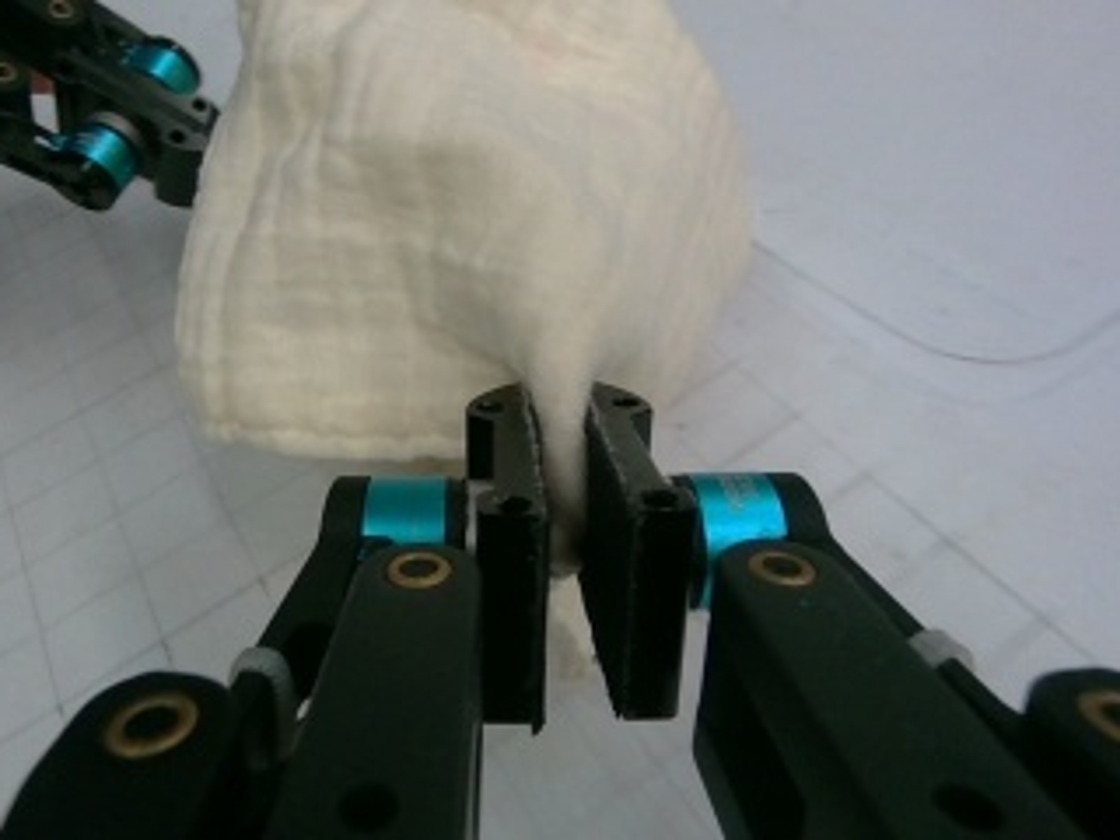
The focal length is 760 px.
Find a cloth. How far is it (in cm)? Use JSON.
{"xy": [470, 229], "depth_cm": 10.9}
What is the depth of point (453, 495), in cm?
8.4
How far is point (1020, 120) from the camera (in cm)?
20.9
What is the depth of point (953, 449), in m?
0.156
